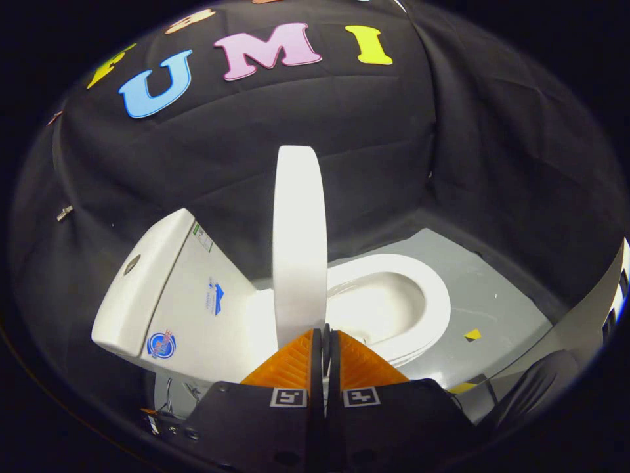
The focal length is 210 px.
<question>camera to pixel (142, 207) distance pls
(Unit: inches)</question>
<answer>25.8</answer>
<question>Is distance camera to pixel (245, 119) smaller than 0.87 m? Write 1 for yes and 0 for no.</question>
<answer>1</answer>
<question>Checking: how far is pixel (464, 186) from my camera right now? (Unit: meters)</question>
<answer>0.843</answer>
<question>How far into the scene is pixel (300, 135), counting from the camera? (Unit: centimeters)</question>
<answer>68.1</answer>
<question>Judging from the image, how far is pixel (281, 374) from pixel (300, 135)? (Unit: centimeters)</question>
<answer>77.3</answer>
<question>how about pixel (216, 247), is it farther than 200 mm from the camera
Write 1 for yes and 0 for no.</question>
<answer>1</answer>
